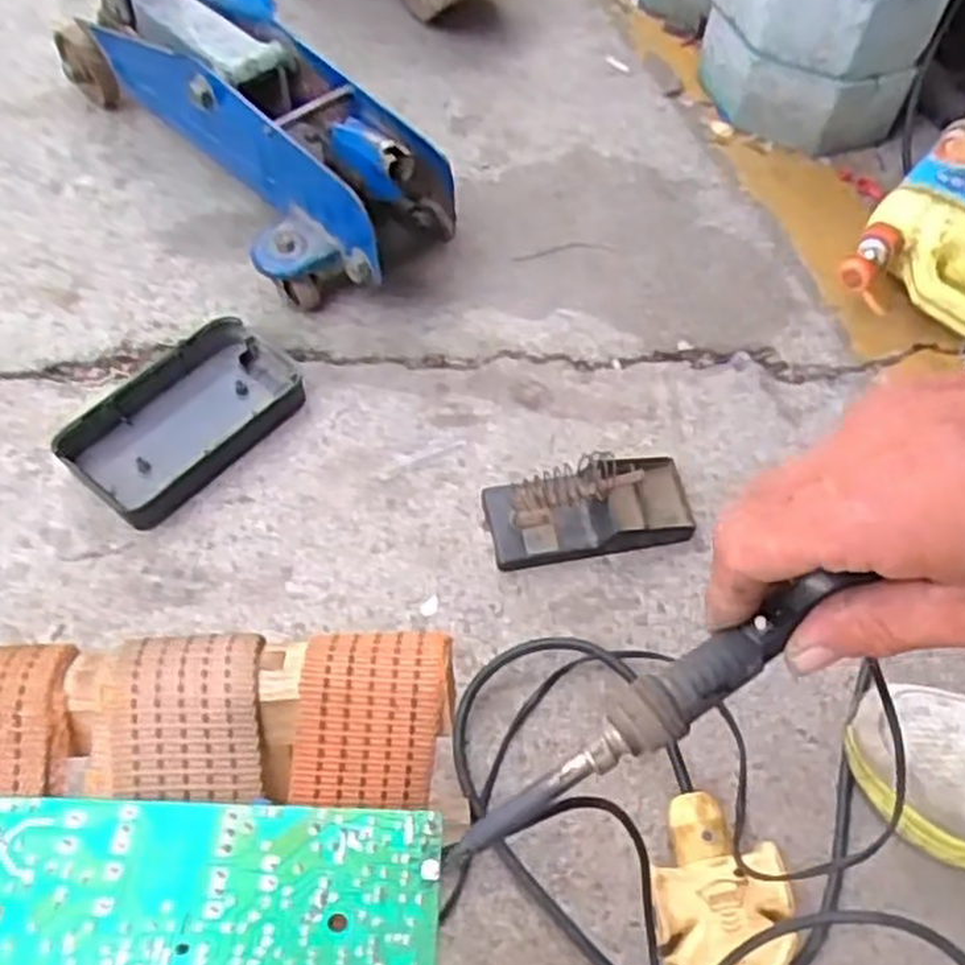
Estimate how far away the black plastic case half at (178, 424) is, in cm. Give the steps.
Opposite edges: (95, 494), (272, 347)
Physical span ≈ 17.1 cm
Span in the image = √((272 − 95)² + (494 − 347)²) = 230 px
Focal length ≈ 920 px
Distance = focal length × physical span ÷ span in the image = 920 × 17.1 ÷ 230 = 68.4 cm
